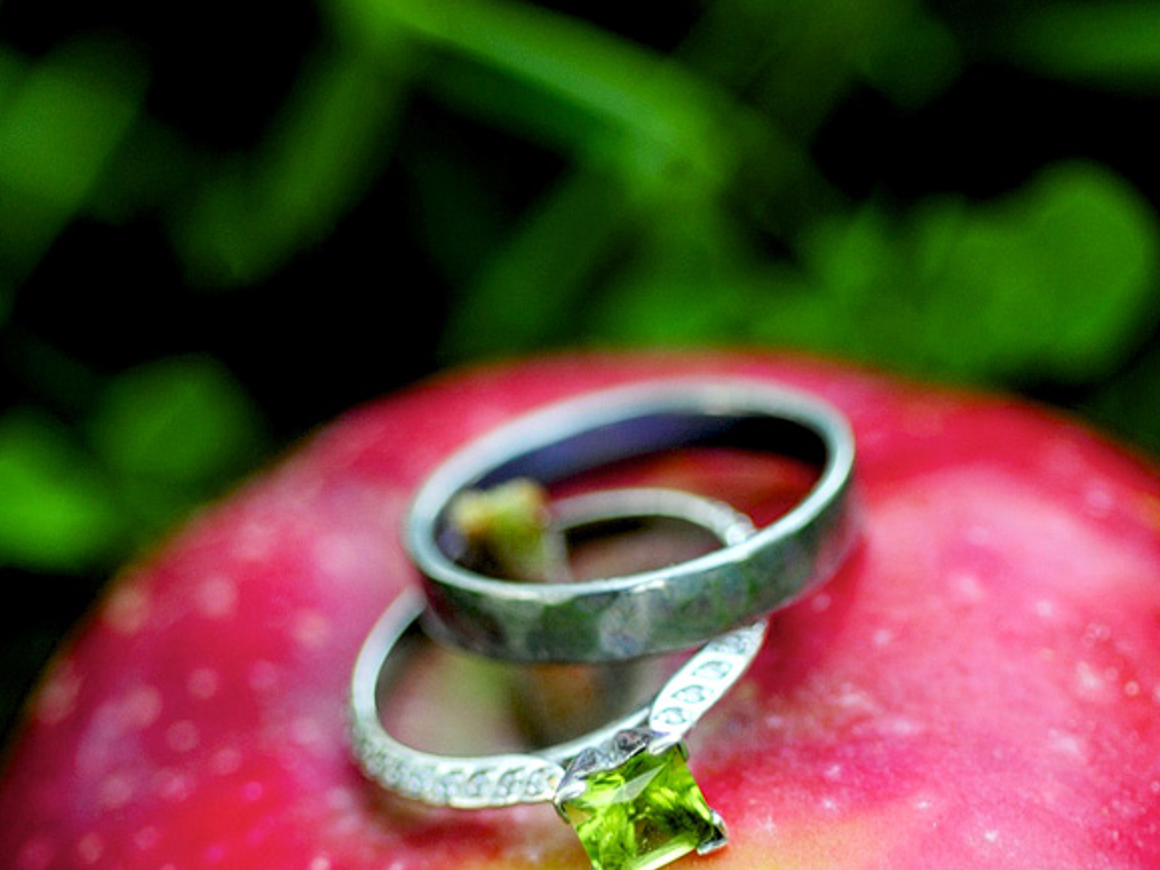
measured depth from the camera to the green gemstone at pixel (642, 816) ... 14.4 cm
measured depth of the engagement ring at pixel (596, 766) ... 14.6 cm
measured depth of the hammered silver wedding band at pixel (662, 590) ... 15.2 cm
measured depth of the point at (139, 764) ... 16.7 cm
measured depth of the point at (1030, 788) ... 14.6 cm
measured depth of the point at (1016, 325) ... 21.8 cm
